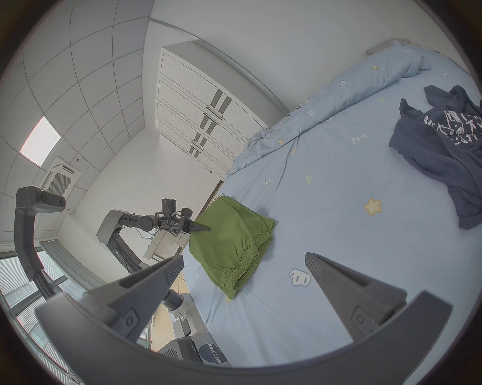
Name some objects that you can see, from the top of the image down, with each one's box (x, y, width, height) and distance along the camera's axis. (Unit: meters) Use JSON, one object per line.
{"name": "white cabinet", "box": [156, 42, 127, 138], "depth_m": 1.332}
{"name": "white cabinet", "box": [143, 231, 47, 29], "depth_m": 2.721}

